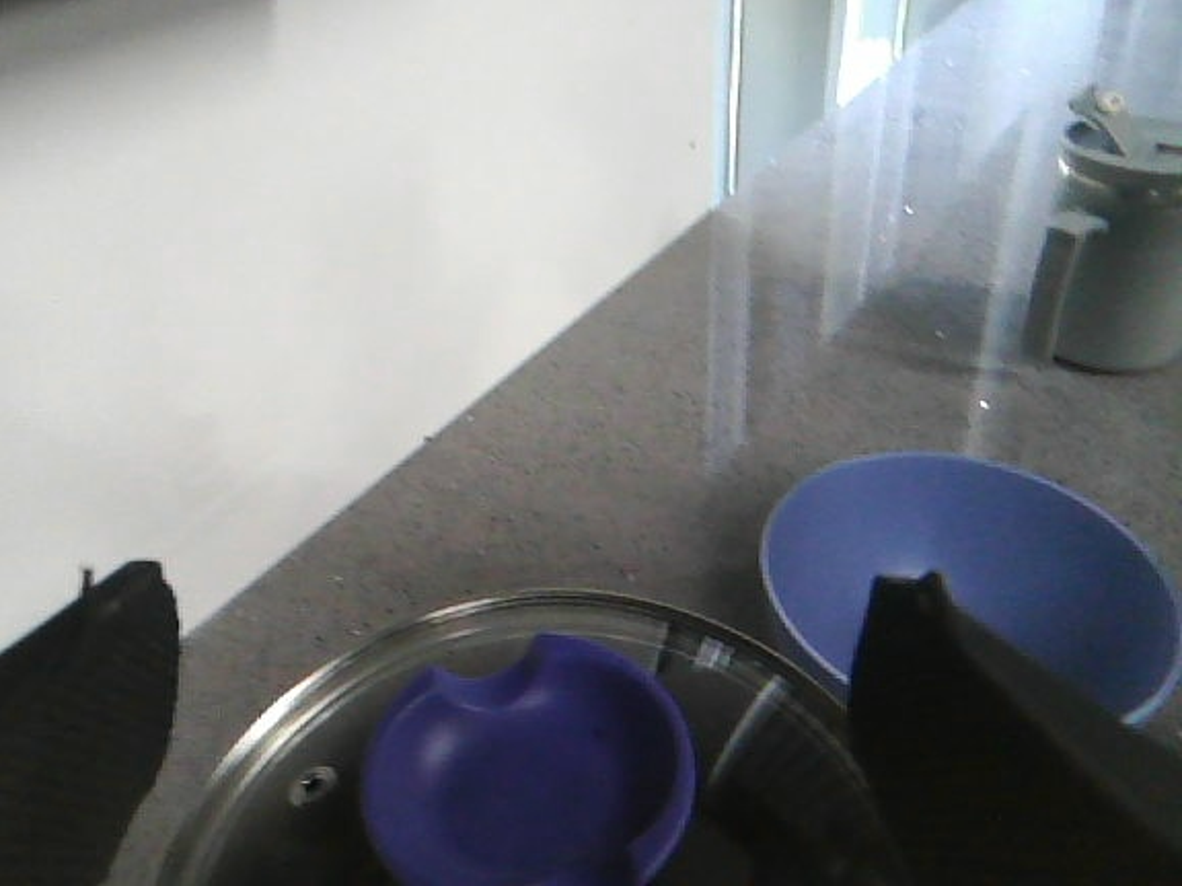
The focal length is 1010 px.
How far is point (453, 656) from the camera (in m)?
0.265
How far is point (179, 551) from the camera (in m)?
0.447
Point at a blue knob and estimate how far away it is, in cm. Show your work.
Pixel: (529, 765)
Edge pixels: (364, 759), (695, 759)
Size in the image = 695 - 364 = 331 px
Physical size ≈ 6.2 cm
Distance from the camera = focal length · physical size / size in the image = 1010 · 6.2 / 331 = 18.9 cm
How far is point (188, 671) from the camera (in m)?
0.448
